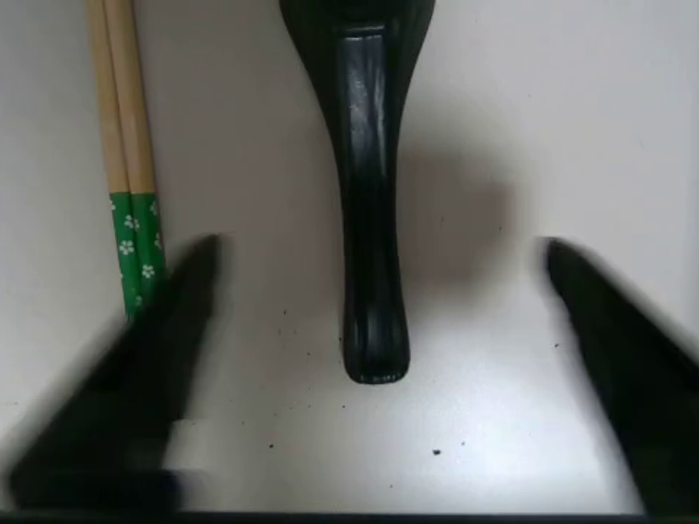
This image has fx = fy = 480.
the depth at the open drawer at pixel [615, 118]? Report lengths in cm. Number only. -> 16.1
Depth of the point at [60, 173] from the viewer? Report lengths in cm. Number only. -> 16.7
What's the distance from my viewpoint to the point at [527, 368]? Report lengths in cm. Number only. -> 17.3
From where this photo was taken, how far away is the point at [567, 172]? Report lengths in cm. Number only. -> 16.5
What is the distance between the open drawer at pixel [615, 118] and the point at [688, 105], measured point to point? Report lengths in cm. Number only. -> 2.4
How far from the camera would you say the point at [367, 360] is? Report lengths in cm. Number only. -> 15.7
